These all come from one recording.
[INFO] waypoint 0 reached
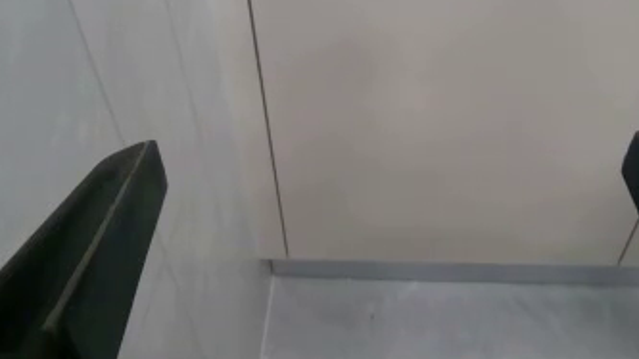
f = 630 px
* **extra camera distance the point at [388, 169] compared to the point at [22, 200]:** 15.0 inches
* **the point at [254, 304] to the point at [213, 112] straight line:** 10.2 inches
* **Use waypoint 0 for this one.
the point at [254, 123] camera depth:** 24.7 inches
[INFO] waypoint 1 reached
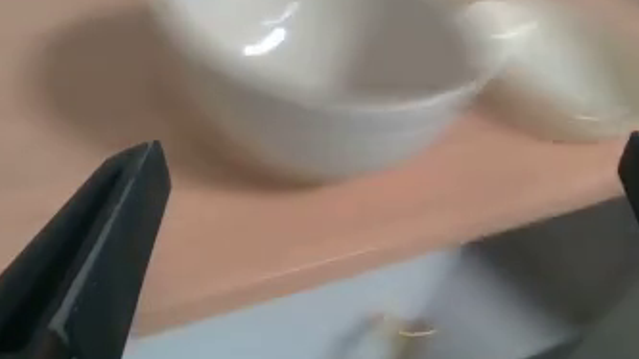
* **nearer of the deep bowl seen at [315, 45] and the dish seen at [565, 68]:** the deep bowl
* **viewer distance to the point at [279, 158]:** 9.4 inches
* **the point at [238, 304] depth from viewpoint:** 9.1 inches
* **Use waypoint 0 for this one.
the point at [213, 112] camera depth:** 22.0 inches
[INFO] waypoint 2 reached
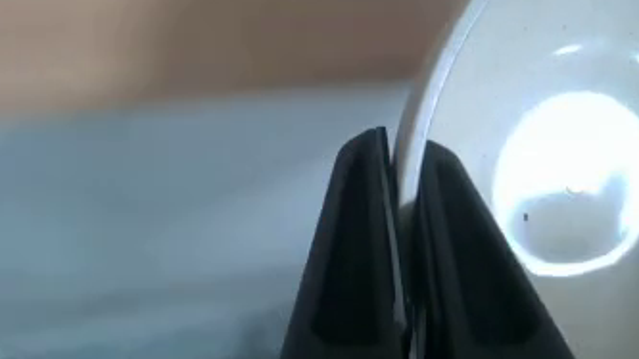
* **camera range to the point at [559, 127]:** 5.9 inches
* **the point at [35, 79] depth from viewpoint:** 6.5 inches
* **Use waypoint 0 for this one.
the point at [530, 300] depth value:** 30.8 inches
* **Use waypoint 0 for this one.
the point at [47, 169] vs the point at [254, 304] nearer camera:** the point at [47, 169]
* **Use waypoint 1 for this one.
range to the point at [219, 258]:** 9.0 inches
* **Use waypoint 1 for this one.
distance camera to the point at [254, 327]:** 10.8 inches
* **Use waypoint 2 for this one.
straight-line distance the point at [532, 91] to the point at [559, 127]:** 0.5 inches
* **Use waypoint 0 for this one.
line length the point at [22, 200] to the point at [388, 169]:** 16.9 inches
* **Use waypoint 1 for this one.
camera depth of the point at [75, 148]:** 10.1 inches
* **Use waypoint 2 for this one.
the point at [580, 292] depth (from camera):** 6.1 inches
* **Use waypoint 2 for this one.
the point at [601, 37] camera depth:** 5.5 inches
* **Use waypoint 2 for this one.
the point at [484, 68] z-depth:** 5.2 inches
